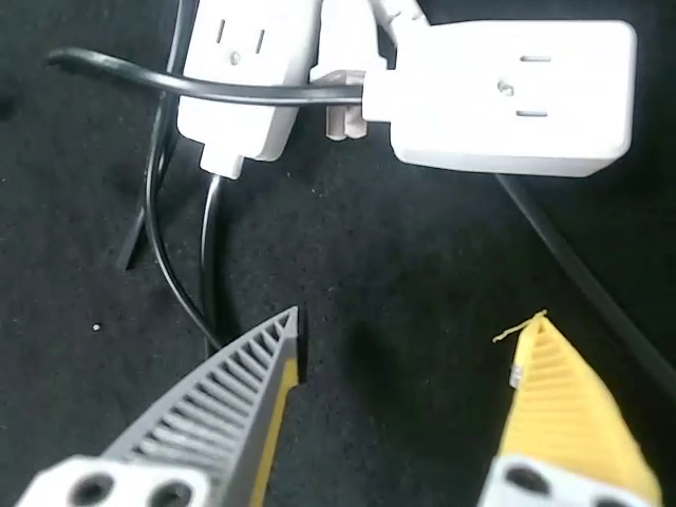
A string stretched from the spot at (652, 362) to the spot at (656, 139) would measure 5.3 centimeters.
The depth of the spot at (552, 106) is 10.5 centimeters.
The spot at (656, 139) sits 11.6 centimeters from the camera.
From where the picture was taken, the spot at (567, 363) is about 10.1 centimeters away.
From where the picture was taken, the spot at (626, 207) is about 11.7 centimeters away.
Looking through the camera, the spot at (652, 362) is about 11.4 centimeters away.
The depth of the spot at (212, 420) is 8.9 centimeters.
